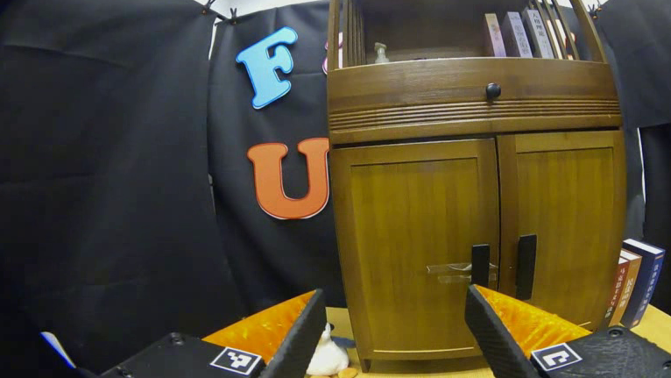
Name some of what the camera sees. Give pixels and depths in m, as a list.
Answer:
- small bottle (380, 53): 0.724 m
- round knob (492, 89): 0.343 m

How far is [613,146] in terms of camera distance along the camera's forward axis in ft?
0.92

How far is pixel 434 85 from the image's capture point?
0.38 metres

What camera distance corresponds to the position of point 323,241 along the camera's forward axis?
3.080 ft

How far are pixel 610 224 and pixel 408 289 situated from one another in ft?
1.24

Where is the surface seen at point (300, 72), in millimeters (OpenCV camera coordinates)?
(-142, -463, 920)

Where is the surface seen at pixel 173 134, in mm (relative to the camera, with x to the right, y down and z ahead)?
(-560, -189, 823)

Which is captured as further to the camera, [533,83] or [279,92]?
[279,92]

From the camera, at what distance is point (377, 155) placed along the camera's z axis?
408 mm

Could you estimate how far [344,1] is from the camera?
1.746 feet

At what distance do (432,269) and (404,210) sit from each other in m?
0.12

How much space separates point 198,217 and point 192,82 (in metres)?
0.53

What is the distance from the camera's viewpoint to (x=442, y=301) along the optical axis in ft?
1.31

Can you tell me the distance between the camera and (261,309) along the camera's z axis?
1041mm

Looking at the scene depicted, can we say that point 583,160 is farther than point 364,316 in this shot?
No

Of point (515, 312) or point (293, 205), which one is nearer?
point (515, 312)

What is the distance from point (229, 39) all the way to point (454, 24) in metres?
0.87

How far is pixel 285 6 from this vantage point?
0.91 meters
